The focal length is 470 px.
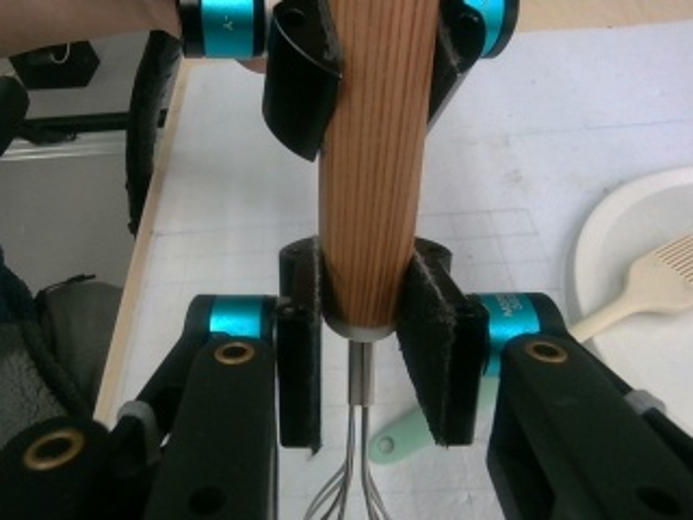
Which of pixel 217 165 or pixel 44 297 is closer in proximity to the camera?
pixel 217 165

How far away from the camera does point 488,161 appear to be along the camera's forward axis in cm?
33.1

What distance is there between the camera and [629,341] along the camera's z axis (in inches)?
9.32

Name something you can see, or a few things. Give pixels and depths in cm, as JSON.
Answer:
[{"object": "cream slotted spatula", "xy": [665, 284], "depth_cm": 24.1}]

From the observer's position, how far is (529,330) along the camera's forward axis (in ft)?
0.26

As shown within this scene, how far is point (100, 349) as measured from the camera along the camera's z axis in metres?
0.34

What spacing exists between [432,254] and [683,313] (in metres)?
0.21

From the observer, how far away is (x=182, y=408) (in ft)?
0.19

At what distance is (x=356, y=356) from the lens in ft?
0.36

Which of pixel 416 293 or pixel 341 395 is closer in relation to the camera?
pixel 416 293

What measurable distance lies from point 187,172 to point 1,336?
16.2 centimetres

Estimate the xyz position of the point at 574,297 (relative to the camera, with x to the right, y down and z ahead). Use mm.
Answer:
(119, 20, 255)

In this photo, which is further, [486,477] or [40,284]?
[40,284]

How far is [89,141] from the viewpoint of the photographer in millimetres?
1343

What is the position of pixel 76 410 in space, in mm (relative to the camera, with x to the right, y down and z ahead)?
(-165, 92, 275)

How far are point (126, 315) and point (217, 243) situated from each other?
0.07 m

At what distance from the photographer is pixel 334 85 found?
80 mm

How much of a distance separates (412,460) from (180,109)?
1.052ft
